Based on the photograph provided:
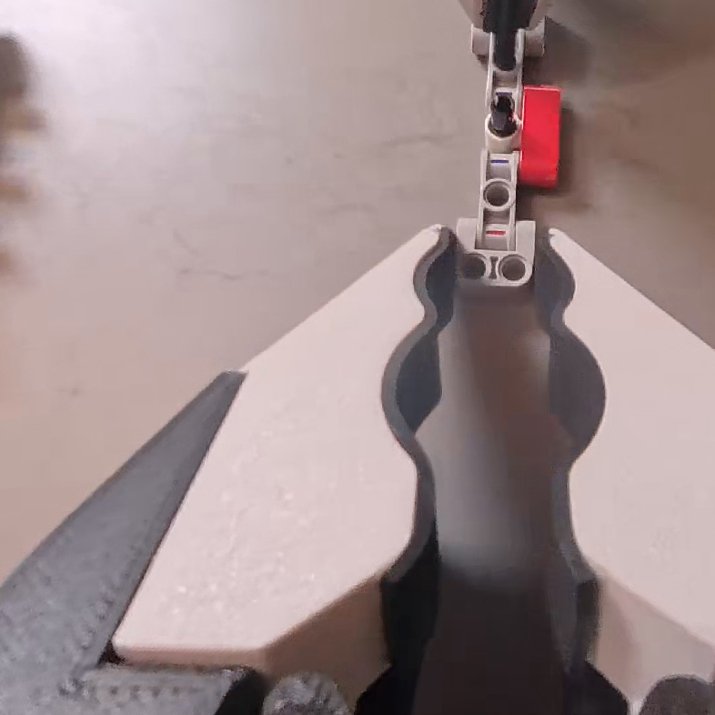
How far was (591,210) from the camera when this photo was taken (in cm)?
15.0

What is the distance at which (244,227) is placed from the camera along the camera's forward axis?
16.5 cm

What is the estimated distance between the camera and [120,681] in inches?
2.71

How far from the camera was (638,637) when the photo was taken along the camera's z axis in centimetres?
6.6

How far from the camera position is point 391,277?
4.53 inches

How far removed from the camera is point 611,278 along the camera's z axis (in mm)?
109
